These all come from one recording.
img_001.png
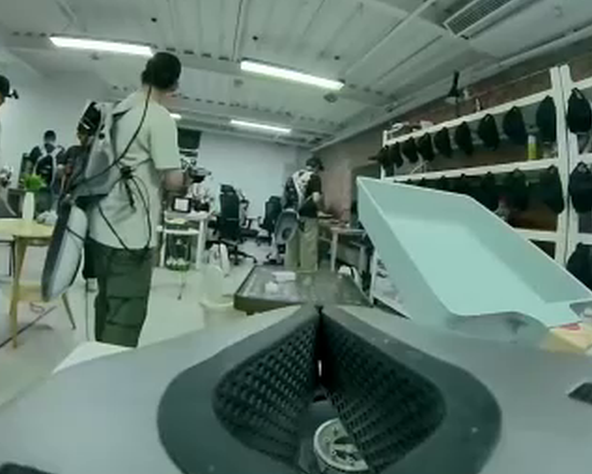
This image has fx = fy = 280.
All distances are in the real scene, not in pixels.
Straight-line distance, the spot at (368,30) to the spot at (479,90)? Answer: ~141 cm
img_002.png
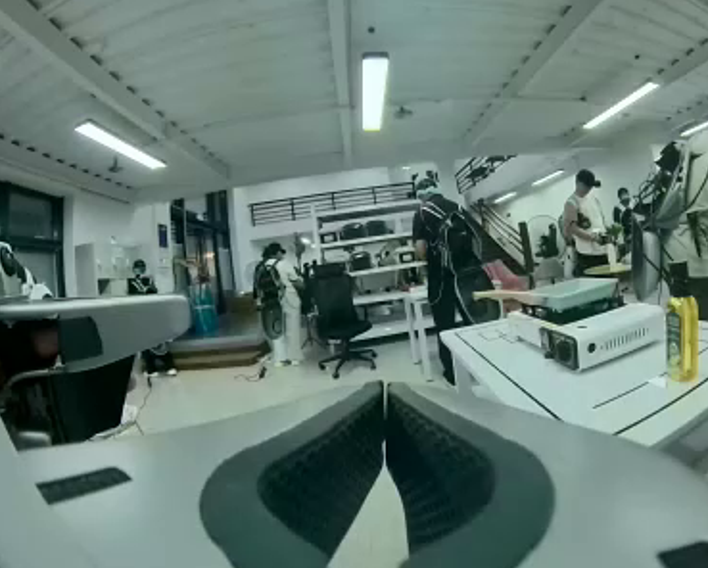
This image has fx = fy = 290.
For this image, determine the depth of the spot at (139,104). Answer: ~228 cm
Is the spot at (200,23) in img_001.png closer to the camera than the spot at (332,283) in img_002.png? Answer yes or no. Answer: yes
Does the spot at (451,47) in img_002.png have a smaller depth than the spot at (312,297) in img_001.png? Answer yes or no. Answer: no
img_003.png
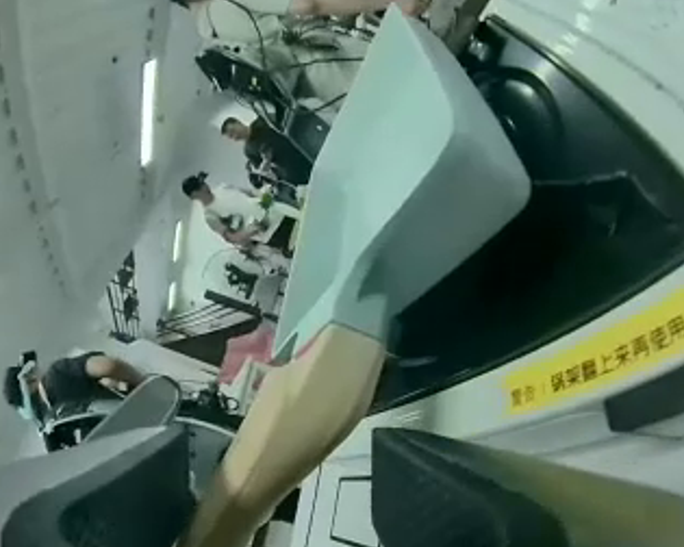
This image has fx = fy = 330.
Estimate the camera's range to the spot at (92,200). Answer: ~307 cm
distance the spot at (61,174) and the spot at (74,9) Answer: ~153 cm
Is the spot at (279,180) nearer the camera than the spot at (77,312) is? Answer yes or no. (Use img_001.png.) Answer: no
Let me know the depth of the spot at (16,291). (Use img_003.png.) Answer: ~215 cm
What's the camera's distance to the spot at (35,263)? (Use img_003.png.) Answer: ~236 cm
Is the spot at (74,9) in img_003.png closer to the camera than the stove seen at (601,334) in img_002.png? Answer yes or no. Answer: no
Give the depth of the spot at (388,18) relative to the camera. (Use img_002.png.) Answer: ~171 cm
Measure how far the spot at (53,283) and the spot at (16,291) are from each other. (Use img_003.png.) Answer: ~65 cm
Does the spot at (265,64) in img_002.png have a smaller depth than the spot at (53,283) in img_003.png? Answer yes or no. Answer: yes
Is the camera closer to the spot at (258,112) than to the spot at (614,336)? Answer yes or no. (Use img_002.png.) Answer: no
